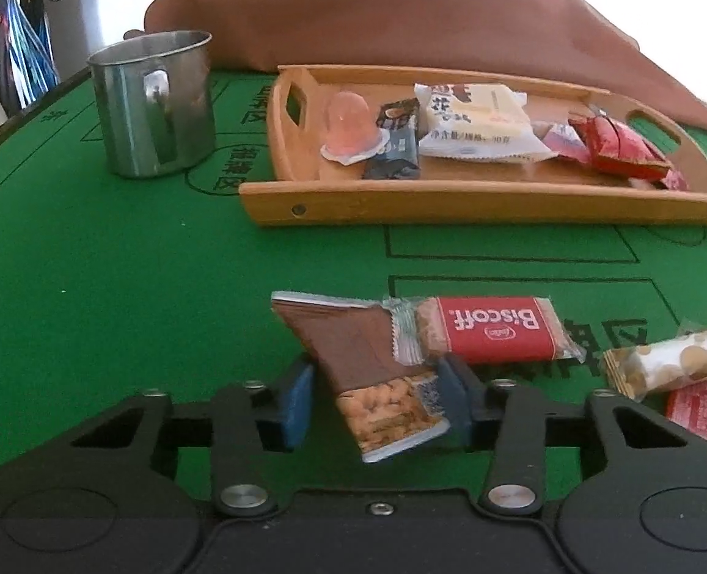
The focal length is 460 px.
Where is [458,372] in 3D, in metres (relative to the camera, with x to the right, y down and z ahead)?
(0.030, 0.025, 0.128)

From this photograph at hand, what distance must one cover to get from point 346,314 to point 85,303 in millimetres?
139

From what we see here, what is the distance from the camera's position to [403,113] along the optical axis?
32.8cm

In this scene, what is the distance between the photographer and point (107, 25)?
2.840 ft

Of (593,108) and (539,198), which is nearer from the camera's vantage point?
(539,198)

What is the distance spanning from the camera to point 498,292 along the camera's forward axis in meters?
0.220

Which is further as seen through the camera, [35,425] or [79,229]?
[79,229]

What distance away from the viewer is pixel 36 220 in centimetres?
25.6

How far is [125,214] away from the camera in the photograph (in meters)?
0.264

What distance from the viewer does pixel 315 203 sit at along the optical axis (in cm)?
24.0

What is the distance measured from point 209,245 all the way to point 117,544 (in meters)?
0.207

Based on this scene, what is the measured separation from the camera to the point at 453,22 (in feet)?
1.633

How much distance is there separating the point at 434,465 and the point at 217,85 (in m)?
0.453

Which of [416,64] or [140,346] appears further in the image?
[416,64]

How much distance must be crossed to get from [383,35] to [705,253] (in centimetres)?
41.6

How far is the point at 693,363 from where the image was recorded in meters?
0.156

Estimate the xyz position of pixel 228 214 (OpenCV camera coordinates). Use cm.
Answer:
(-7.5, -4.3, 26.5)
